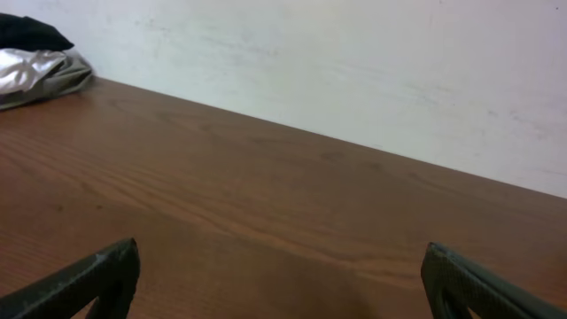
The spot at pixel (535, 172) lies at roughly 55 cm from the camera.
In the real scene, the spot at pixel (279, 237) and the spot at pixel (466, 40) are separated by 45 cm, point to point.
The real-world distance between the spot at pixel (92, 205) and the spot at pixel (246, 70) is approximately 38 cm.
